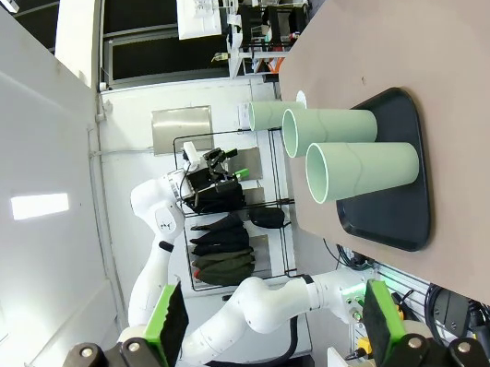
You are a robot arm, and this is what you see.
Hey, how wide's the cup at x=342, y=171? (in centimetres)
Approx. 7.2 cm
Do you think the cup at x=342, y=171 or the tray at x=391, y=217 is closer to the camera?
The cup
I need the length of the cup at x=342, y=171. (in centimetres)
Approx. 17.2 cm
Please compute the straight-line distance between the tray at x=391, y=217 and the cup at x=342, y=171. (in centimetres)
Approx. 20.0 cm
